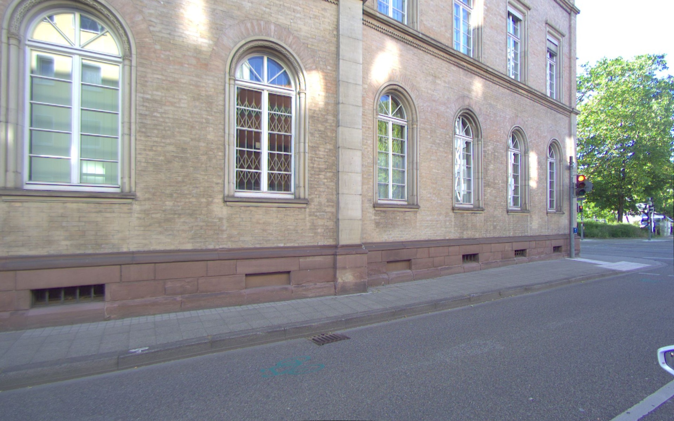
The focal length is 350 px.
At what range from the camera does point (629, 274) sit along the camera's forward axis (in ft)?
33.3

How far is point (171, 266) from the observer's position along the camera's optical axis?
18.1 ft

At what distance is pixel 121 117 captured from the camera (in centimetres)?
524

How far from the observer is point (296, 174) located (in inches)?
262

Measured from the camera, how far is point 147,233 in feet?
17.7

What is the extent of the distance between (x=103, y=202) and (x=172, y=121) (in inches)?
62.1

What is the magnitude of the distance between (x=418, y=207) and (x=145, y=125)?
20.4ft

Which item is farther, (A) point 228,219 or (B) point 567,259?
(B) point 567,259

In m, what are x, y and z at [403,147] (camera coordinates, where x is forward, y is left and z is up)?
(8.84, -1.63, 1.62)

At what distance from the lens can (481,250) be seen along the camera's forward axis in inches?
411

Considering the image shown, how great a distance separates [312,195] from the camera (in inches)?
267

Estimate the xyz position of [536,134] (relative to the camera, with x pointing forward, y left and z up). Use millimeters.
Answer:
(12948, -7363, 2834)

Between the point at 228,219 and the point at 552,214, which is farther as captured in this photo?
the point at 552,214

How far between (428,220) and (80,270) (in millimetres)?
7374

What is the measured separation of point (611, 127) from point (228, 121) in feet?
112

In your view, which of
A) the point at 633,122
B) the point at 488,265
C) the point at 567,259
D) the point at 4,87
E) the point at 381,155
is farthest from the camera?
the point at 633,122

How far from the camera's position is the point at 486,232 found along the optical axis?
10.8 meters

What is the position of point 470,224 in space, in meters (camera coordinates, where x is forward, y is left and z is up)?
(10.30, -3.90, -0.32)

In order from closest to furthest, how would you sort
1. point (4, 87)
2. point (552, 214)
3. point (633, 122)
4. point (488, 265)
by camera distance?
point (4, 87) < point (488, 265) < point (552, 214) < point (633, 122)

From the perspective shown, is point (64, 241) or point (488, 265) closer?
point (64, 241)

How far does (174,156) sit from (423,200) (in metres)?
5.90

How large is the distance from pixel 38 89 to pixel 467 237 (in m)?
10.0

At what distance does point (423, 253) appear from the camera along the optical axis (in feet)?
29.1
